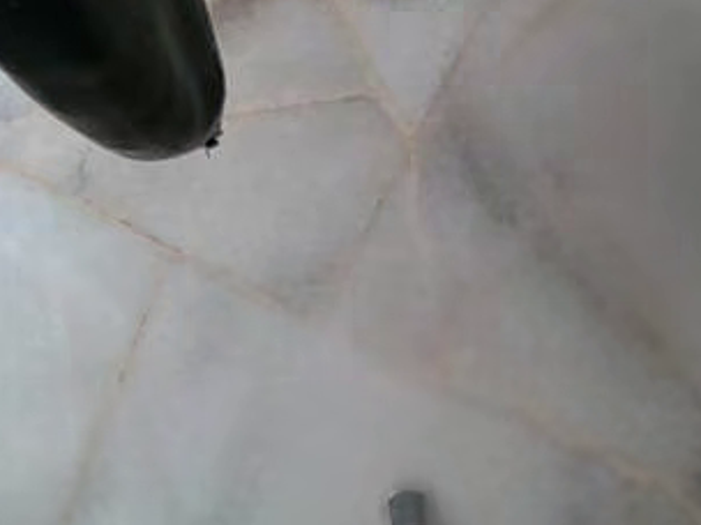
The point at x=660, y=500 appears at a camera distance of 70.4 cm.
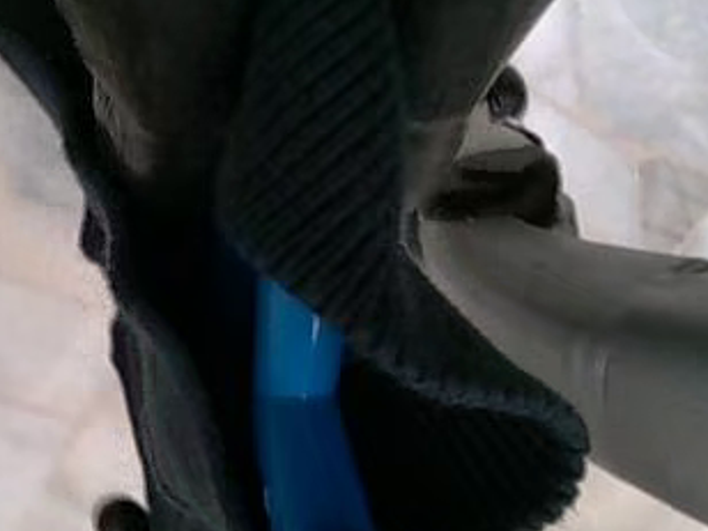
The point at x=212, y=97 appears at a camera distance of 6.9 cm.
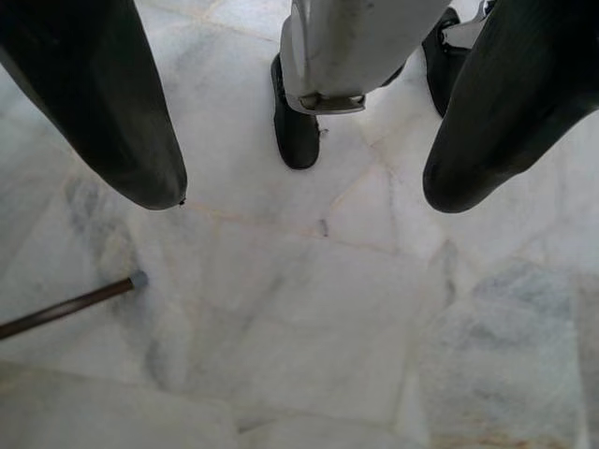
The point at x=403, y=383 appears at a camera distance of 66.4 cm.
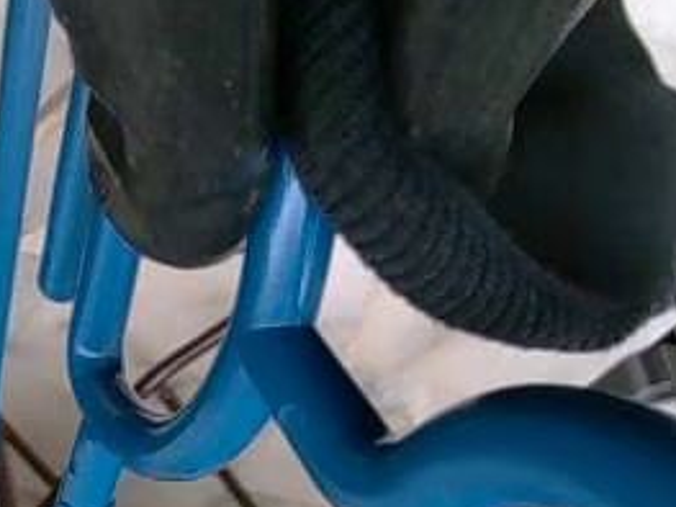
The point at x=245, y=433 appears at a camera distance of 10.0 cm.
